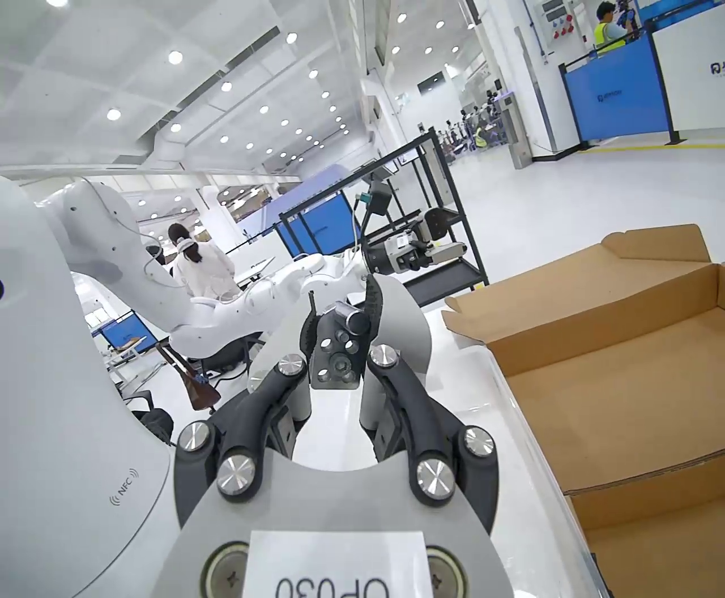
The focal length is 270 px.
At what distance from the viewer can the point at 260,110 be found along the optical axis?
4.433m

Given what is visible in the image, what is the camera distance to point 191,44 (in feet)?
9.612

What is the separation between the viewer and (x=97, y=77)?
104.04 inches

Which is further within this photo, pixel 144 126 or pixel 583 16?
pixel 144 126

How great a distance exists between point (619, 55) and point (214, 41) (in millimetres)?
4127

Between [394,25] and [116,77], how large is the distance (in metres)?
3.654

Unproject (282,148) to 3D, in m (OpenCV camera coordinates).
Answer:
(-1.570, -2.497, 5.190)

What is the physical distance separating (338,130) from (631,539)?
591.9 cm

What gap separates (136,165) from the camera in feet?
13.295

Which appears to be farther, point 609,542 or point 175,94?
point 175,94

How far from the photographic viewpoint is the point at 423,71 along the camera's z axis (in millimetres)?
4636

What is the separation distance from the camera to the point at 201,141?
14.537ft

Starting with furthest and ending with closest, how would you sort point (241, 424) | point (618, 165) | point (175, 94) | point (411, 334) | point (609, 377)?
1. point (175, 94)
2. point (618, 165)
3. point (609, 377)
4. point (411, 334)
5. point (241, 424)

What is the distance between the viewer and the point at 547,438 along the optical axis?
1.026 feet

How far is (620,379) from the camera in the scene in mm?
326

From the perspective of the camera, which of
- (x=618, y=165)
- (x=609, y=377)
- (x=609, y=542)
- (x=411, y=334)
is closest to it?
(x=411, y=334)

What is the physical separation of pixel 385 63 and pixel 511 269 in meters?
4.462

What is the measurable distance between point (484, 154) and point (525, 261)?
344.0 centimetres

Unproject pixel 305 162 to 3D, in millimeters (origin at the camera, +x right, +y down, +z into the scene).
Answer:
(-1155, -2303, 5360)

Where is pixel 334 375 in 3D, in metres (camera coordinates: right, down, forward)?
(-0.012, 0.040, 0.113)

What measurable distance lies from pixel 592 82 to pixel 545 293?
10.831 feet

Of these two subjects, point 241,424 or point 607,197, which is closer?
point 241,424

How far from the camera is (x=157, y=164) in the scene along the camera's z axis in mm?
4296
